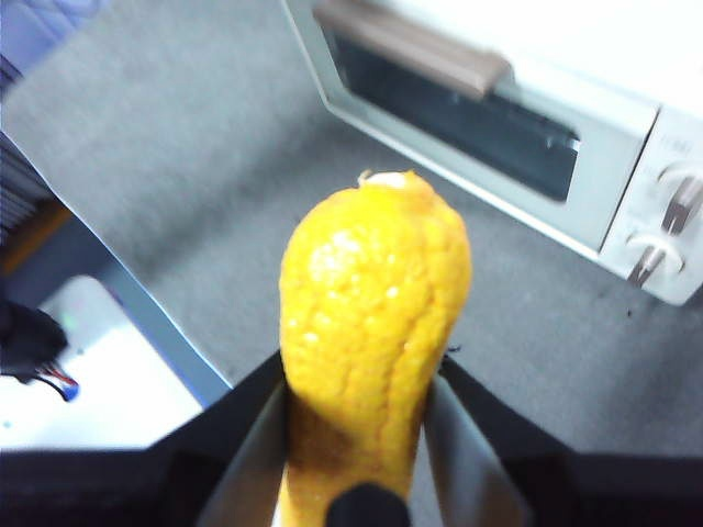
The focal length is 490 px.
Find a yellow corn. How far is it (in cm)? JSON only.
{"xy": [374, 298], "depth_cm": 8.9}
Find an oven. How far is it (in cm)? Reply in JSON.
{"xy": [516, 122], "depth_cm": 31.9}
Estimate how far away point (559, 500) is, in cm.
6.0
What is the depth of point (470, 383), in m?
0.107
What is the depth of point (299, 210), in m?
0.495
